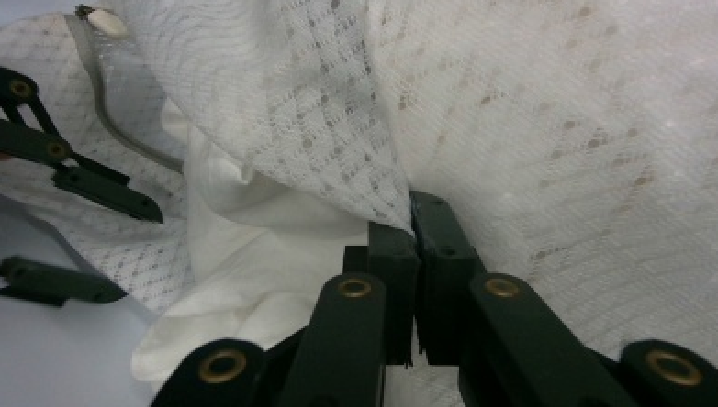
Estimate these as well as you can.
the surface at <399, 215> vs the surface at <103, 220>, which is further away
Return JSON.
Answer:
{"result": "surface at <103, 220>"}
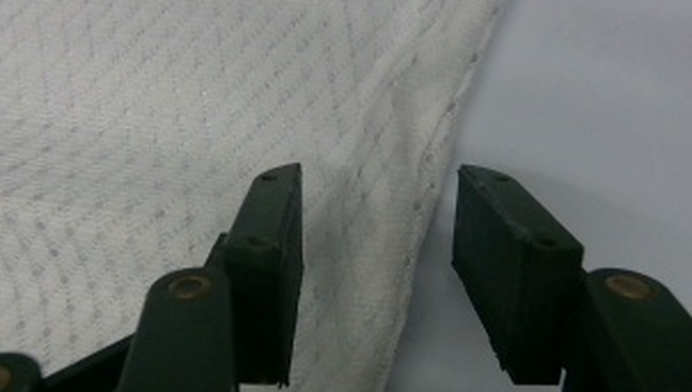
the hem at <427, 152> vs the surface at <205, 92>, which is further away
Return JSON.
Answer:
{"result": "surface at <205, 92>"}
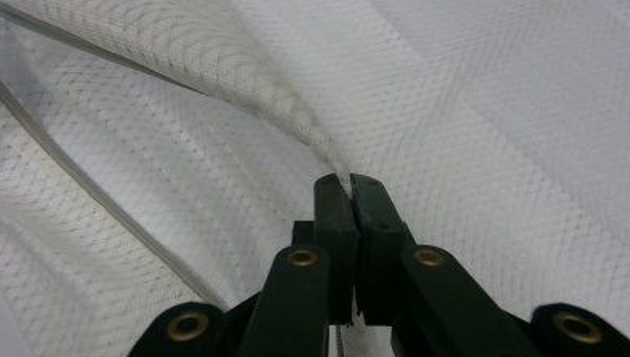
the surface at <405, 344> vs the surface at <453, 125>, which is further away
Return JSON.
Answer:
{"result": "surface at <453, 125>"}
